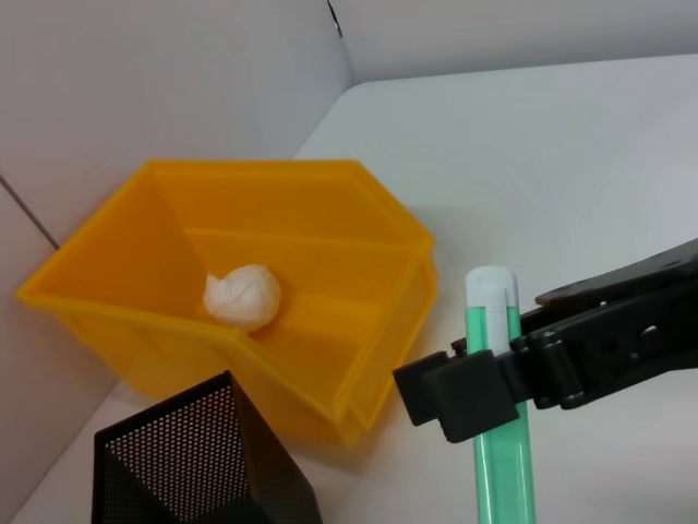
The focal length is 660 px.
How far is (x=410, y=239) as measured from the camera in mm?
412

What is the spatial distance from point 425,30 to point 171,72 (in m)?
0.282

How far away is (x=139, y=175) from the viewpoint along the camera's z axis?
48.2 centimetres

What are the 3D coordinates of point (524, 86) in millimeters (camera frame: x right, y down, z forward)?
(170, -166, 623)

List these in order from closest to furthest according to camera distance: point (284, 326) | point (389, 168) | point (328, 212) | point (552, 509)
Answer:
1. point (552, 509)
2. point (328, 212)
3. point (284, 326)
4. point (389, 168)

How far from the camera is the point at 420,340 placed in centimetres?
44.1

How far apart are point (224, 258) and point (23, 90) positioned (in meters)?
0.178

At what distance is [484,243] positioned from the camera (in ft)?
1.596

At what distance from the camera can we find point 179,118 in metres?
0.545

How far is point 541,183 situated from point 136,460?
1.153ft

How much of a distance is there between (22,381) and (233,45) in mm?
331

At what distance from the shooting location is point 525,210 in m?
0.498

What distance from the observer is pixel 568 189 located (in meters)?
0.498

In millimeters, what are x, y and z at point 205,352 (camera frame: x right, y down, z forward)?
(-72, 46, 350)

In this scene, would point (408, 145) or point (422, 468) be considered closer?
point (422, 468)

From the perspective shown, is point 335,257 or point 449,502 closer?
point 449,502

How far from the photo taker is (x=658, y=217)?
0.447 meters
